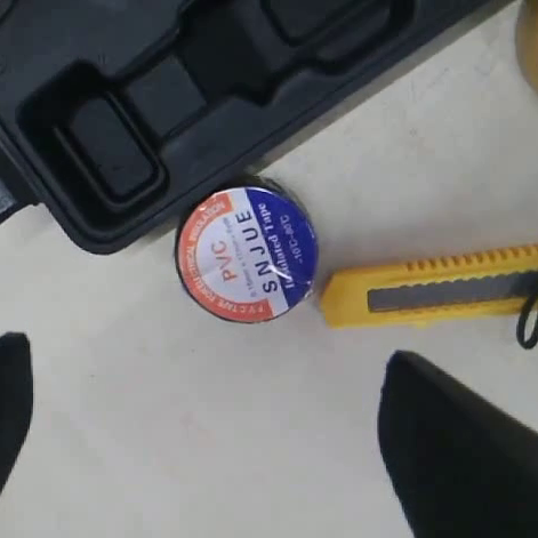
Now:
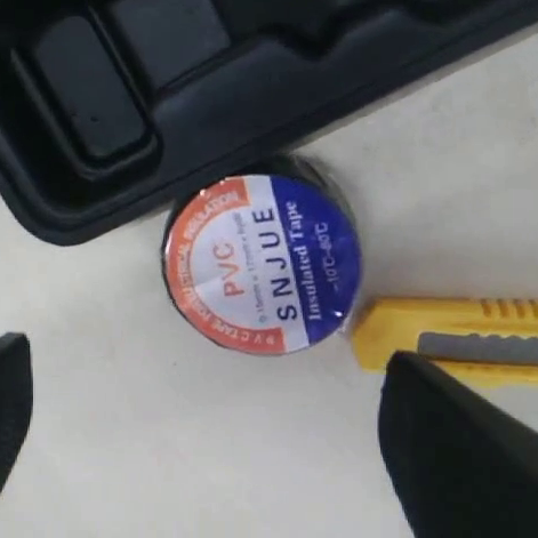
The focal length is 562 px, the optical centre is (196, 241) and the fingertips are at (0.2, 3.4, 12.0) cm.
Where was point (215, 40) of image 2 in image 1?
[196, 101]
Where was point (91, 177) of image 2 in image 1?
[118, 209]
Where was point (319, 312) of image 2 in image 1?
[292, 282]
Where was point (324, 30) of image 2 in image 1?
[266, 87]
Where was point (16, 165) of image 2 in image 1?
[67, 201]
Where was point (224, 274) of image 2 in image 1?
[221, 264]
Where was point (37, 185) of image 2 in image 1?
[82, 215]
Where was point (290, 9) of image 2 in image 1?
[243, 77]
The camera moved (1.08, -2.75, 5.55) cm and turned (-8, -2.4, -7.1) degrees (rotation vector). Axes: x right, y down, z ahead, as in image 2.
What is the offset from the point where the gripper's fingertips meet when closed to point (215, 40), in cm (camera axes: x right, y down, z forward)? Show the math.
In image 1: (196, 101)
Lens distortion: small
Corrected for the turn = (196, 101) rotated by (8, 2.4, 7.1) degrees = (243, 17)
Parallax in x = 243 - 215 = 28 px
Pixels from centre = 243 - 196 = 47 px
Depth = (focal length * move right - pixels from centre * move ahead) / parallax = (562 * 1.08 - 47 * 5.55) / 28 = (606.96 - 260.85) / 28 = 346.11 / 28 = 12.4 cm
Right of the camera = (x - centre x) * depth / focal length = (215 - 196) * 12.4 / 562 = 0.4 cm
Down from the camera = (y - centre y) * depth / focal length = (40 - 241) * 12.4 / 562 = -4.4 cm
Offset = (right, down, depth) - fingertips = (0.4, -4.4, 12.4) - (0.2, 3.4, 12.0) = (0.2, -7.8, 0.4) cm
Between the fingers? no
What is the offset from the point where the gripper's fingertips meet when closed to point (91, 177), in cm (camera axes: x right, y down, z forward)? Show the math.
In image 1: (118, 209)
Lens distortion: small
Corrected for the turn = (118, 209) rotated by (8, 2.4, 7.1) degrees = (150, 122)
Parallax in x = 150 - 91 = 59 px
Pixels from centre = 150 - 196 = -46 px
Depth = (focal length * move right - pixels from centre * move ahead) / parallax = (562 * 1.08 - (-46) * 5.55) / 59 = (606.96 - (-255.3)) / 59 = 862.26 / 59 = 14.6 cm
Right of the camera = (x - centre x) * depth / focal length = (91 - 196) * 14.6 / 562 = -2.7 cm
Down from the camera = (y - centre y) * depth / focal length = (177 - 241) * 14.6 / 562 = -1.7 cm
Offset = (right, down, depth) - fingertips = (-2.7, -1.7, 14.6) - (0.2, 3.4, 12.0) = (-2.9, -5.1, 2.6) cm
Between the fingers? no
